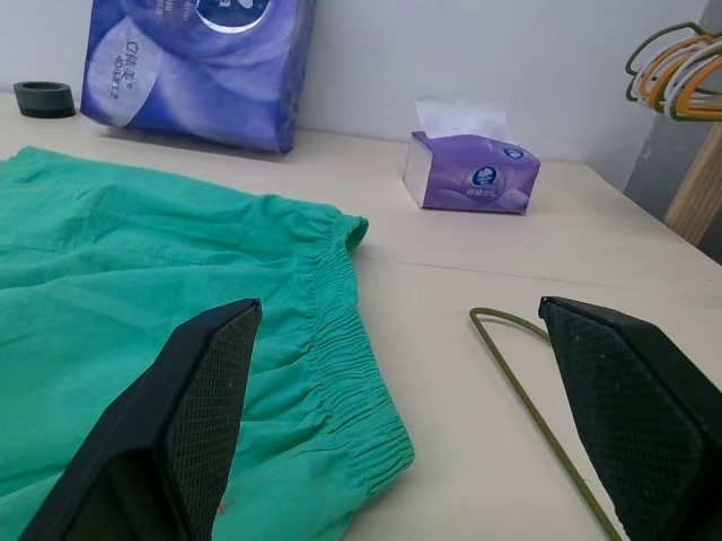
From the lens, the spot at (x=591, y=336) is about 83 mm away.
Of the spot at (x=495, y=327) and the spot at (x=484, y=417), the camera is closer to the spot at (x=484, y=417).
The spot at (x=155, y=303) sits 253 mm from the camera.
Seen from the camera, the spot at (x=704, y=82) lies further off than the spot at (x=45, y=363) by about 190 mm.
